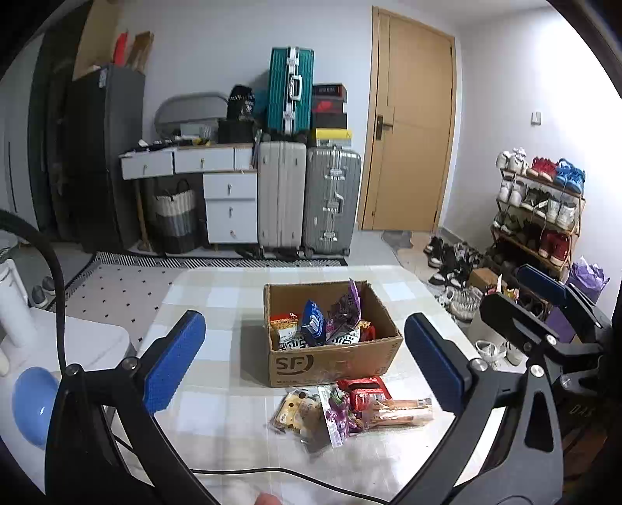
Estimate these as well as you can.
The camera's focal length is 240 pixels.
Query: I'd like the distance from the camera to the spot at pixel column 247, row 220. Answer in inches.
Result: 73.2 in
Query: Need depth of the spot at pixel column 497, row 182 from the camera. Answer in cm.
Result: 176.6 cm
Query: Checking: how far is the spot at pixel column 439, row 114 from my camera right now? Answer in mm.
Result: 2182 mm
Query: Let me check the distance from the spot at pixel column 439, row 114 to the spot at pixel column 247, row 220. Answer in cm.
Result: 246.5 cm
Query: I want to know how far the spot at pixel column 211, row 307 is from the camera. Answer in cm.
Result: 58.1 cm
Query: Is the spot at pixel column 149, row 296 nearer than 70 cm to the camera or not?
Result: No
